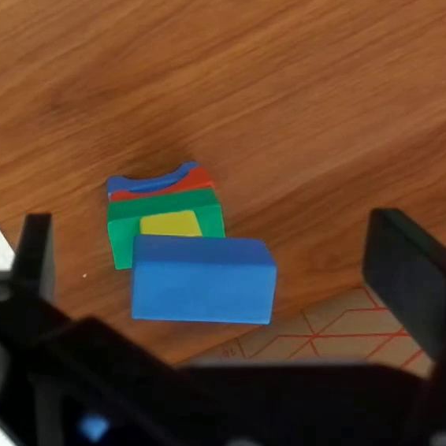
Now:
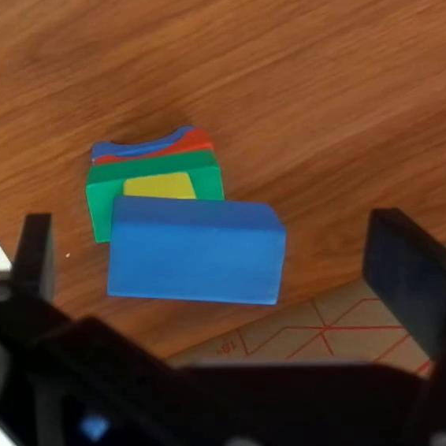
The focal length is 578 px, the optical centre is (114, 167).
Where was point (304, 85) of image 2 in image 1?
[291, 125]
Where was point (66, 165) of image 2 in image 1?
[83, 197]
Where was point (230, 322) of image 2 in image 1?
[229, 332]
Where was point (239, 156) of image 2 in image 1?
[235, 187]
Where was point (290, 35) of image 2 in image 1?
[278, 82]
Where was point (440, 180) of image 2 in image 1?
[412, 205]
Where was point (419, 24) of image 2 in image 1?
[390, 73]
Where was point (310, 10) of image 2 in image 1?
[296, 61]
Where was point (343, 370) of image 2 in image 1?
on the gripper
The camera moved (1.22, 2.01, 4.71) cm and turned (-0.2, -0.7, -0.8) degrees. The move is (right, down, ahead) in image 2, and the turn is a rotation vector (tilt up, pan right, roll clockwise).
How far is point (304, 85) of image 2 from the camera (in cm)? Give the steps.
Same point in image 1: (291, 125)
Lens distortion: small
Without the rotation = (291, 125) rotated by (0.2, 0.7, 0.8) degrees = (299, 125)
Shift in y = 125 - 85 = 40 px
Pixels from centre = 125 - 167 = -42 px
Depth = (focal length · move down - pixels from centre · move ahead) / shift = (578 · 2.01 - (-42) · 4.71) / 40 = (1161.78 - (-197.82)) / 40 = 1359.6 / 40 = 34.0 cm
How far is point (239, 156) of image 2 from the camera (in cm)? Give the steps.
Same point in image 1: (235, 187)
Lens distortion: small
Without the rotation = (235, 187) rotated by (0.2, 0.7, 0.8) degrees = (242, 187)
Shift in y = 187 - 156 = 31 px
Pixels from centre = 187 - 167 = 20 px
Depth = (focal length · move down - pixels from centre · move ahead) / shift = (578 · 2.01 - 20 · 4.71) / 31 = (1161.78 - 94.2) / 31 = 1067.58 / 31 = 34.4 cm
